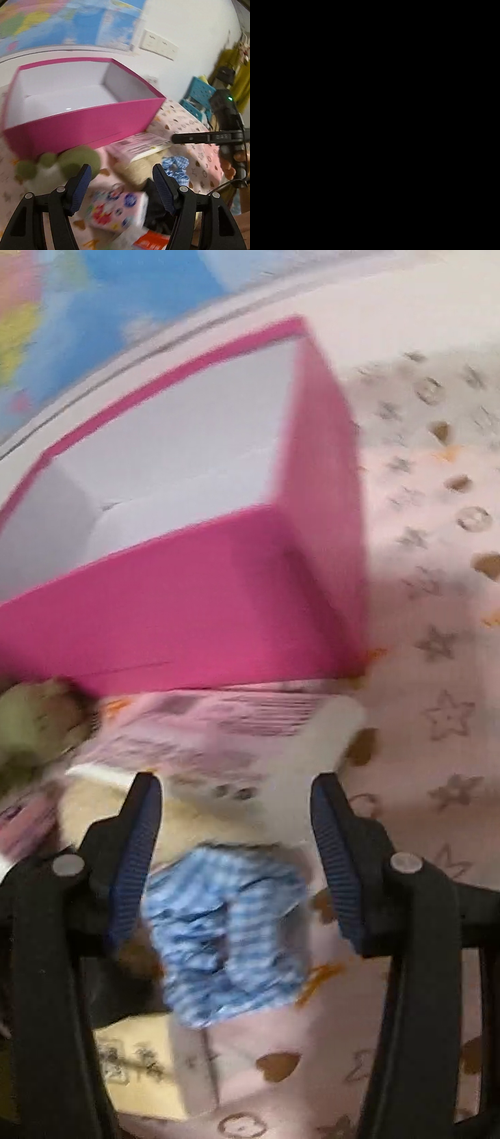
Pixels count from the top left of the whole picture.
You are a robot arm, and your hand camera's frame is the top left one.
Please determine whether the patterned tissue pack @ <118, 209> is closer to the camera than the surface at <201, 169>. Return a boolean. True
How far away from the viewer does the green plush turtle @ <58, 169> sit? About 12.1 cm
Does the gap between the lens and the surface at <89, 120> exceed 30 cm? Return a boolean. False
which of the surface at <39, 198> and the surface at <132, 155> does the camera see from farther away The surface at <132, 155>
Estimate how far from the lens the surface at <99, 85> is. About 39.3 cm
